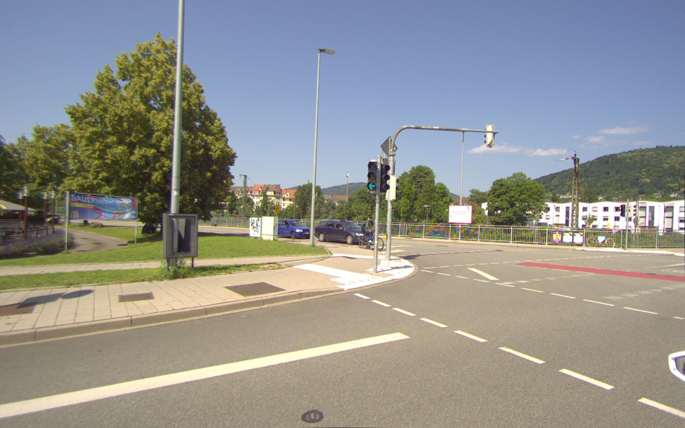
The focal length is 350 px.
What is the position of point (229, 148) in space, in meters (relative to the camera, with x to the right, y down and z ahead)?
(-7.57, -4.31, 23.00)

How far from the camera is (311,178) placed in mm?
16395

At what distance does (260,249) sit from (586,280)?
10234mm

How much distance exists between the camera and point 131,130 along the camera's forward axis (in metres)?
22.6

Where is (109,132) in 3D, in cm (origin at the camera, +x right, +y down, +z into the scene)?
(-1334, -460, 1991)

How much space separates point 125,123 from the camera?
62.8 feet

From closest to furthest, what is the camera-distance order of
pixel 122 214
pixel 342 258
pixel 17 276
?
pixel 17 276 → pixel 342 258 → pixel 122 214

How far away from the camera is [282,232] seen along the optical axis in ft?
89.9

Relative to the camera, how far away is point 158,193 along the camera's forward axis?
21077mm

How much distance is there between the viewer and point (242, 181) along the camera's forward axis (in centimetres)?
6941

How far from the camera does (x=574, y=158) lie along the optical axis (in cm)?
3419

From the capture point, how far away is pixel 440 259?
13.6 meters

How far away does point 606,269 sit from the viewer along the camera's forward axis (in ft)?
37.8

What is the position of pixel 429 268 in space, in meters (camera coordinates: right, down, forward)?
(2.70, 1.58, 11.23)

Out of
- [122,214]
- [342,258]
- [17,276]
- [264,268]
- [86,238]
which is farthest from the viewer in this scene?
[86,238]

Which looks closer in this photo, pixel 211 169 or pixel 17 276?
pixel 17 276

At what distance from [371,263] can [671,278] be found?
27.6 ft

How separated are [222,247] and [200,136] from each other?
1115 cm

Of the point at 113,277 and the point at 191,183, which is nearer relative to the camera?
the point at 113,277

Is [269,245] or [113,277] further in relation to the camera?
[269,245]

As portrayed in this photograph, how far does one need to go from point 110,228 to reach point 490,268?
31032 mm

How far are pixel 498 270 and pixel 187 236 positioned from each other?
8.64 metres

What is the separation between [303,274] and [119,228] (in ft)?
92.3
